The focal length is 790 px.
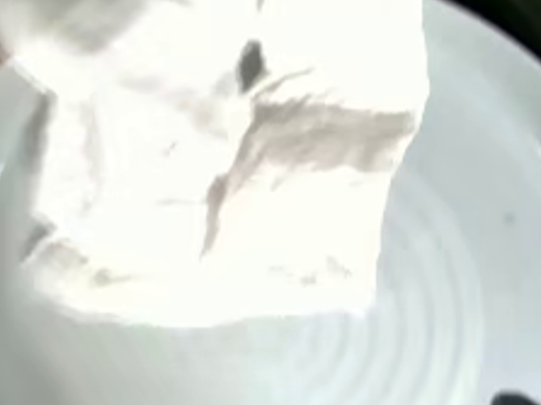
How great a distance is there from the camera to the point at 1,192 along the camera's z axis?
207 mm

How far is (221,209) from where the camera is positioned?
0.201 meters

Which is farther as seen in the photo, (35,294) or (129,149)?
(35,294)

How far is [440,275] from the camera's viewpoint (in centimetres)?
20.4

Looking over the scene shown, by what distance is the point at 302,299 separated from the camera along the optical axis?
0.208m

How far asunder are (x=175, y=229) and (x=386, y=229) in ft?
0.174

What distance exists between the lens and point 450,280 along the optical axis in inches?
8.05

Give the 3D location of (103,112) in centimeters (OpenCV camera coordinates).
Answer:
(-4.1, -2.2, 19.0)

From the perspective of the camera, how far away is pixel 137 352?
0.217 m

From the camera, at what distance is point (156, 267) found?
0.208m

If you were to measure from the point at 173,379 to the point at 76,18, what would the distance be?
0.102 metres

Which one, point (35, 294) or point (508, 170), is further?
point (35, 294)

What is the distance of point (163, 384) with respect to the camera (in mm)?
219

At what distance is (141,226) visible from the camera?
0.669ft

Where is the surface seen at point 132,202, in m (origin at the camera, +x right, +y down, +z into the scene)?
(-0.036, 0.000, 0.201)

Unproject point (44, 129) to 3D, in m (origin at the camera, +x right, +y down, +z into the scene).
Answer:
(-0.058, -0.019, 0.196)

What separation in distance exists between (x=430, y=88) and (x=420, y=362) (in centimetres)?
7.1

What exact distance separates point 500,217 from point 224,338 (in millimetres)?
76

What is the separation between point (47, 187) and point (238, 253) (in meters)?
0.053
